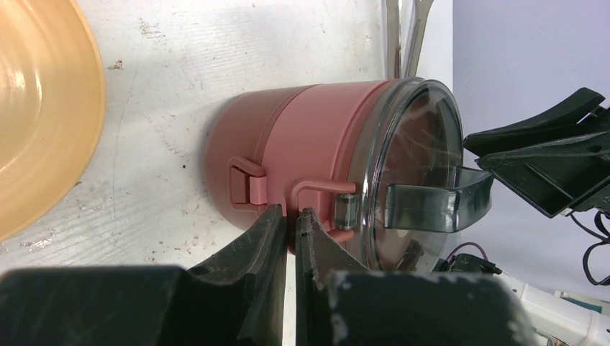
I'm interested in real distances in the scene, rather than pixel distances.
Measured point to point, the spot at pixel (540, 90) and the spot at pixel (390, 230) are 668 millimeters apart.
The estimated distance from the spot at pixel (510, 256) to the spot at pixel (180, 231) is 873 millimeters.
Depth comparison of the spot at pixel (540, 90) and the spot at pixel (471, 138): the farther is the spot at pixel (540, 90).
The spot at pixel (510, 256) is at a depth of 823 millimeters.
